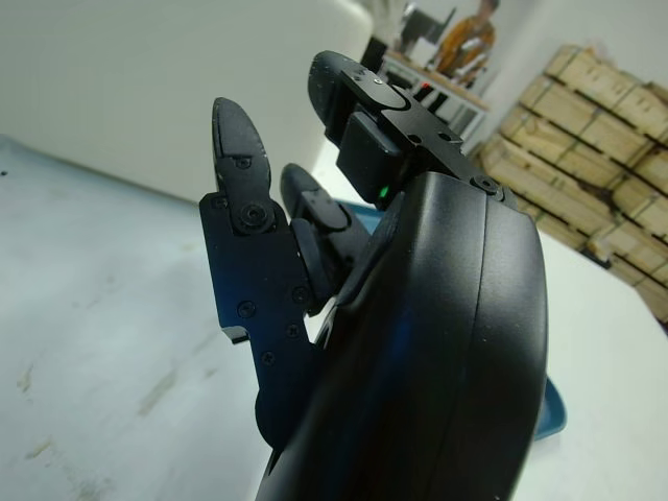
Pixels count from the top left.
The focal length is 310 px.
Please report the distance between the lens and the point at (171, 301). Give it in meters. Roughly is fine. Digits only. 0.19
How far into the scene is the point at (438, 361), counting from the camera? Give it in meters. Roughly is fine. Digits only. 0.05
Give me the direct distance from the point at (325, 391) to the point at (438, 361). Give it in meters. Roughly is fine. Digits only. 0.02
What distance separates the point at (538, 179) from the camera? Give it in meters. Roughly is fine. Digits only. 2.56
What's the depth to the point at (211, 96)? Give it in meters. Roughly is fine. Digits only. 0.20
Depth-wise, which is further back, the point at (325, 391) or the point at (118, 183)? point at (118, 183)
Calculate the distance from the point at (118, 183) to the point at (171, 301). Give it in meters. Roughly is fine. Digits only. 0.12
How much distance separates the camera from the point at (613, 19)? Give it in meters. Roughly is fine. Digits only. 2.40
